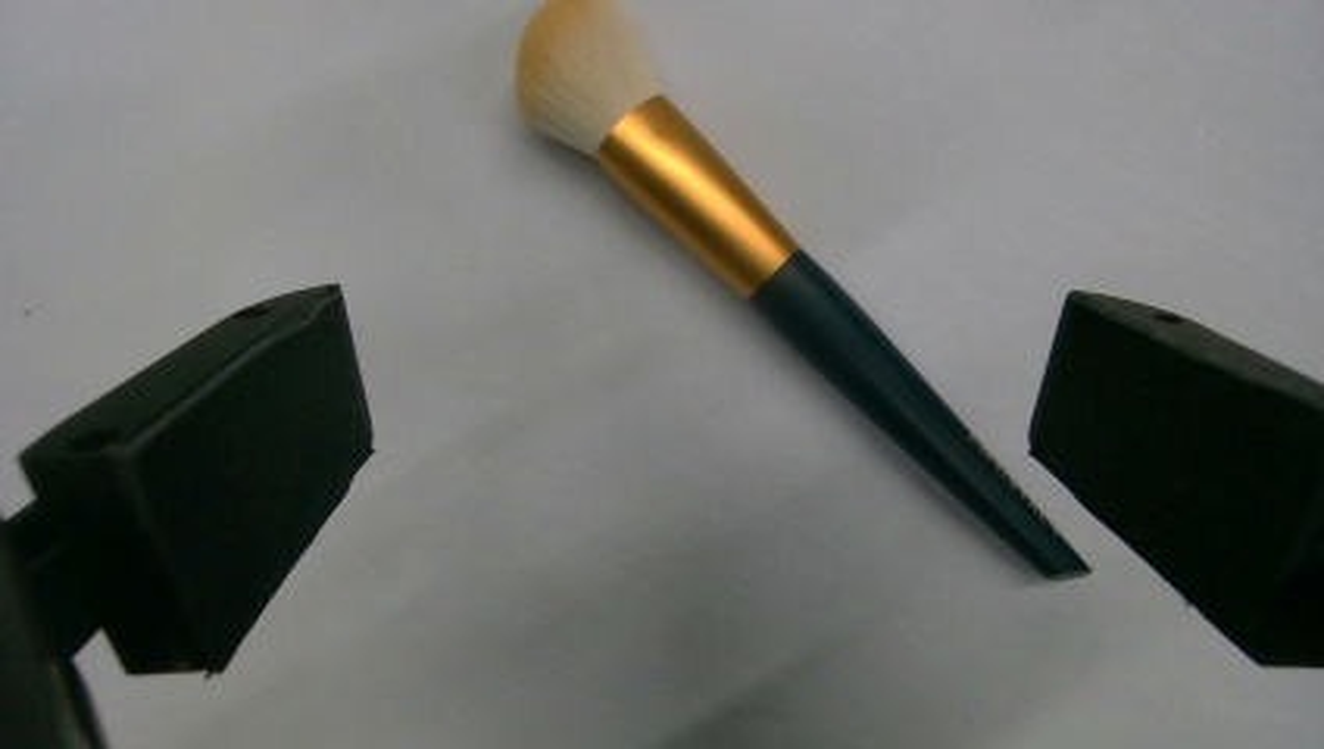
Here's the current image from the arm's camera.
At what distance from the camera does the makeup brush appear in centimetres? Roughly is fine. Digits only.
14
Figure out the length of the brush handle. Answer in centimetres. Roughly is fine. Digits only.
10
